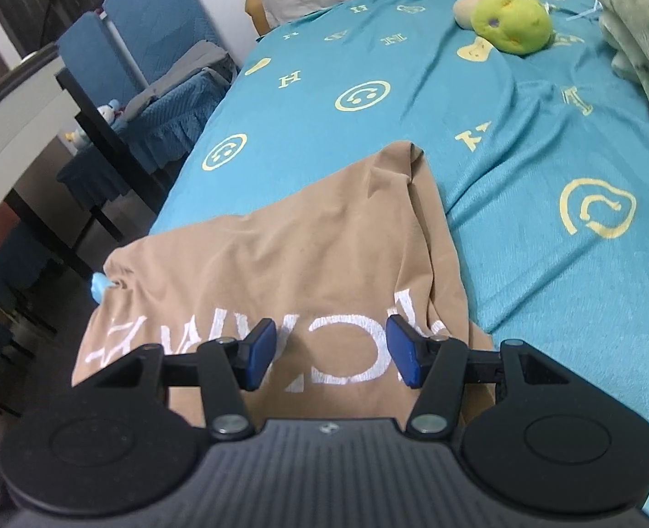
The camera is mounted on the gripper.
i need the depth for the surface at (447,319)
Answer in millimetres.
I'd say 151 millimetres.
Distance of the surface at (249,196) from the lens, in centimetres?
Maybe 34.3 centimetres.
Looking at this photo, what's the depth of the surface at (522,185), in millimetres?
About 215 millimetres.
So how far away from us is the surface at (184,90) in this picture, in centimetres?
Somewhere near 83.8 centimetres.
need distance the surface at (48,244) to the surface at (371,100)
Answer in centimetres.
My estimate is 143.4 centimetres.
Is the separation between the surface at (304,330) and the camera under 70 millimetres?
No.
